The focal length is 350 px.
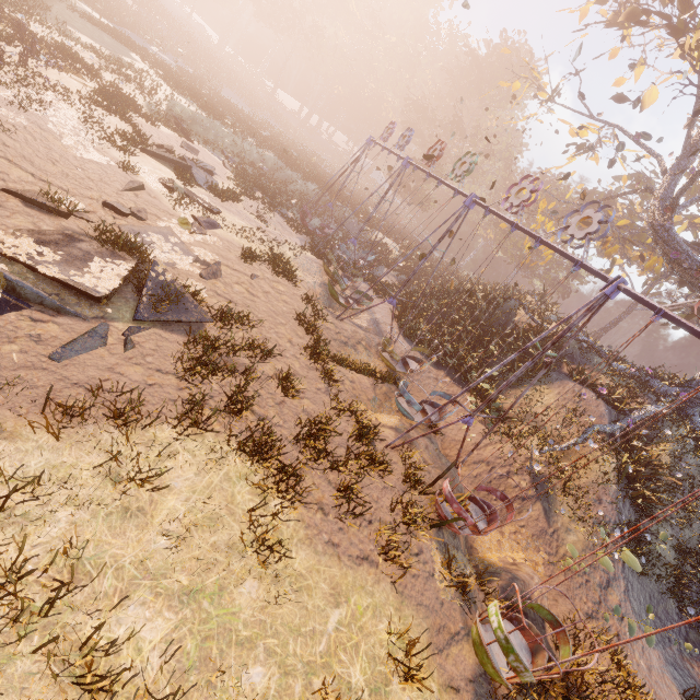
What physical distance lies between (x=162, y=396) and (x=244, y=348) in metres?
2.28

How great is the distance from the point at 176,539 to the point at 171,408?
2301mm

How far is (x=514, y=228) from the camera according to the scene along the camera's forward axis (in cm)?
997

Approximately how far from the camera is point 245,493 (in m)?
5.68

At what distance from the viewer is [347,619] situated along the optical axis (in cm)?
514

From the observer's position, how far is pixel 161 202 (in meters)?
11.9

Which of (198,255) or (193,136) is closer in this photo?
(198,255)

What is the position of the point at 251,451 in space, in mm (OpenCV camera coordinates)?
(-1755, 1794, 6207)

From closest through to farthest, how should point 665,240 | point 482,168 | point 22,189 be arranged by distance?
point 22,189 < point 665,240 < point 482,168

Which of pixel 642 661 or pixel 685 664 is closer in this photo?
pixel 642 661

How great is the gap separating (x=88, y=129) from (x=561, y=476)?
1999 centimetres

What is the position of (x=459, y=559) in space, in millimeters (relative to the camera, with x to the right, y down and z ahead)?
(2459, 4685, 7828)

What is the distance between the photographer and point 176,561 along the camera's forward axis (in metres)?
4.37

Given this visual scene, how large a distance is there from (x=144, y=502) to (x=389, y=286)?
18.9 metres

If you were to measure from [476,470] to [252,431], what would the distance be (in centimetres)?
843

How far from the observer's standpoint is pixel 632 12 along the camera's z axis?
1417 cm

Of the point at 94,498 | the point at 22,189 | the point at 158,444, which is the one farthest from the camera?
the point at 22,189

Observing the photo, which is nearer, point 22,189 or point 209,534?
point 209,534

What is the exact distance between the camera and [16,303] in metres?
5.75

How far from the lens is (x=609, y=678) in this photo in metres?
7.43

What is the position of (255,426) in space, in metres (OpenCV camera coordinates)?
(-1.84, 1.48, 6.80)

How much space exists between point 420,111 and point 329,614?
60.2 m

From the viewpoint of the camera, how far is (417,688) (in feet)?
15.6
